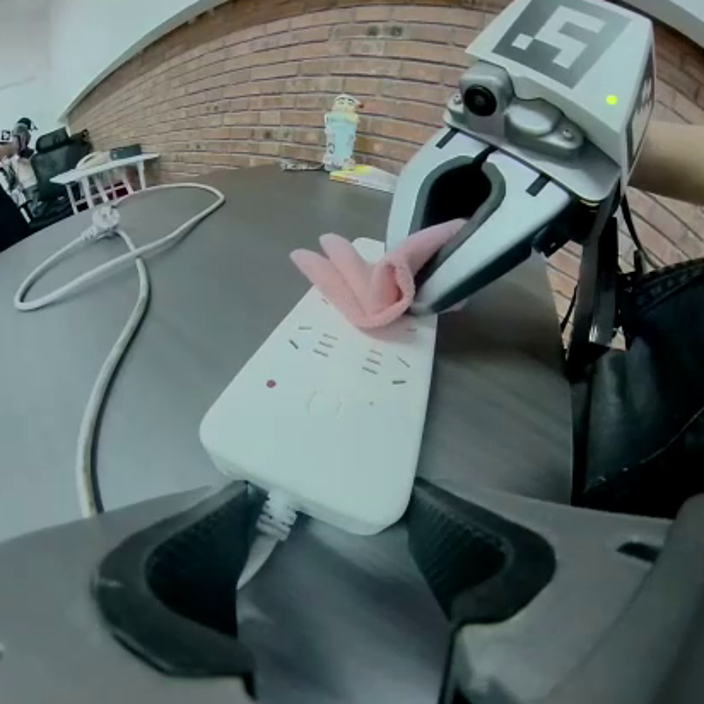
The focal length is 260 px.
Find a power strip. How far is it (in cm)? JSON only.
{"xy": [318, 422], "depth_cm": 10.2}
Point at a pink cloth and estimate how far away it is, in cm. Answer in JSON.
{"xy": [371, 294], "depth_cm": 13.5}
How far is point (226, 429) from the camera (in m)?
0.095
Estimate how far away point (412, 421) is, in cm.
10.7
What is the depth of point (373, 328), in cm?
14.5
